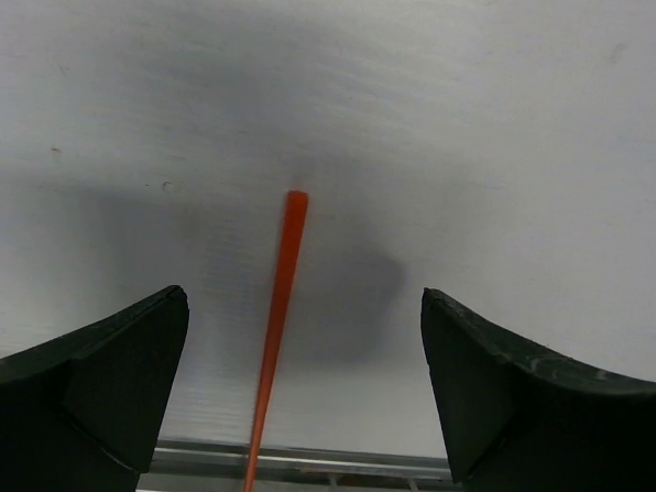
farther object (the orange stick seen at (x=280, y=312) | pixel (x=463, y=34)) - The orange stick seen at (x=280, y=312).
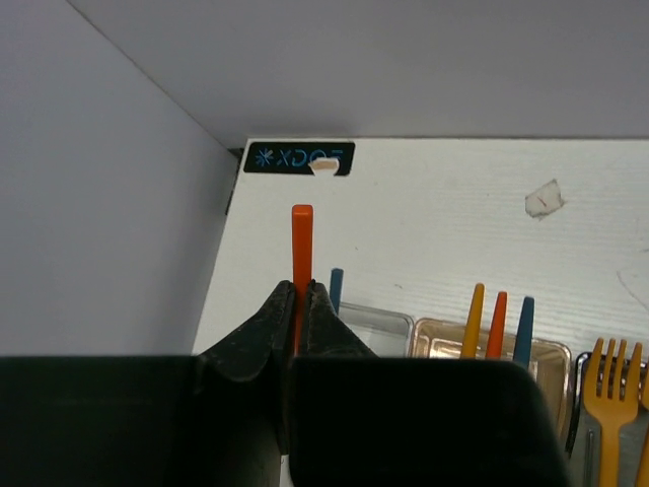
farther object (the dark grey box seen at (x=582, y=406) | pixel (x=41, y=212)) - Pixel (x=41, y=212).
